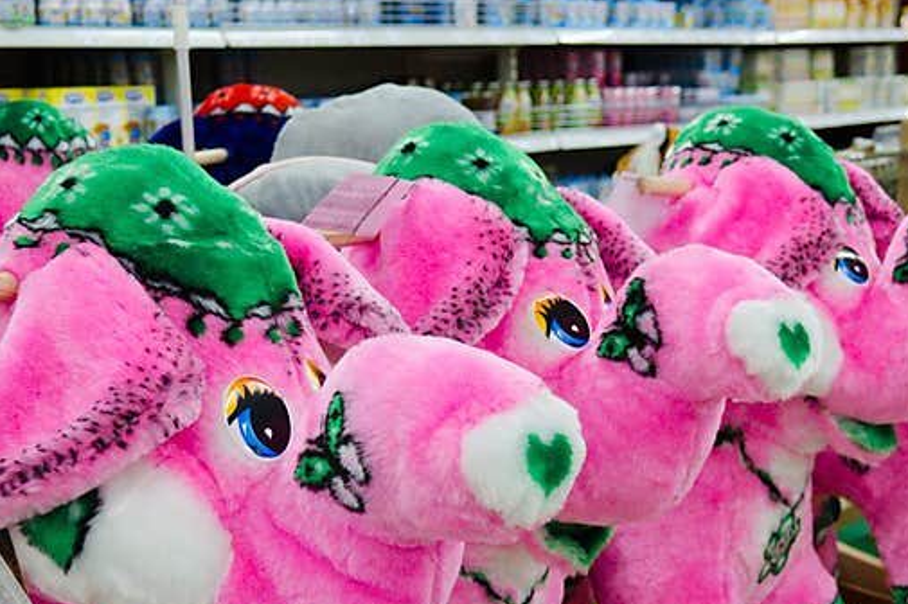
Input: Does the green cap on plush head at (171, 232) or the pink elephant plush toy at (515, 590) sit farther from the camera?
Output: The pink elephant plush toy
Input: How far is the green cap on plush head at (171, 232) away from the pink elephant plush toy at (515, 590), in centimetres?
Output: 52 cm
